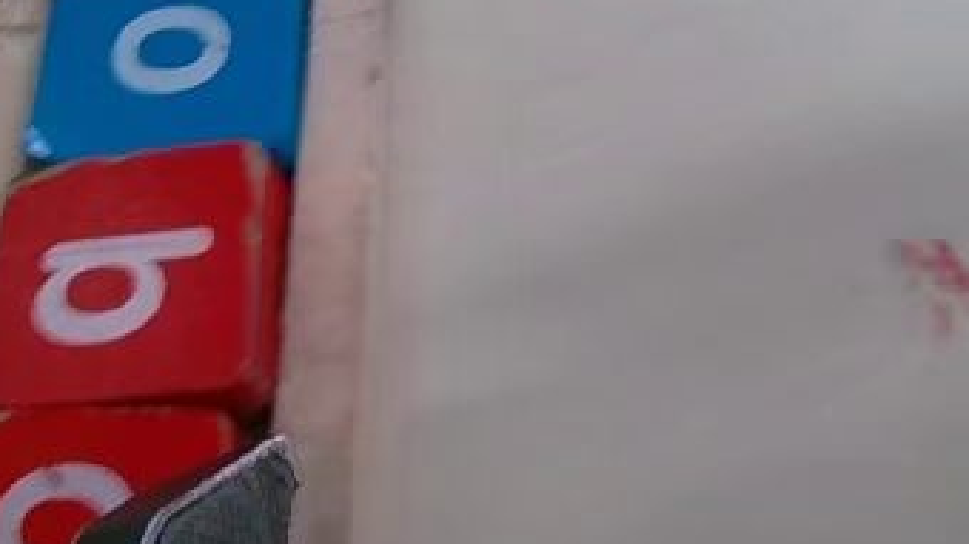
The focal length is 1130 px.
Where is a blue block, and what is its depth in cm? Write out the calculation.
Position in the image: (172, 49)
Endpoints: (43, 54), (303, 63)
Size in pixels = sqrt((303 - 43)^2 + (63 - 54)^2) = 260 px
Actual size: about 3.1 cm
Distance from the camera = focal length * actual size / size in pixels = 1130 * 3.1 / 260 = 13.5 cm
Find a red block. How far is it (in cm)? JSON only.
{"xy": [132, 263], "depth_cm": 11.9}
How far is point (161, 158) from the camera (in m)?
0.125
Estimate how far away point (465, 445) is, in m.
0.123
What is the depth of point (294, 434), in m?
0.117
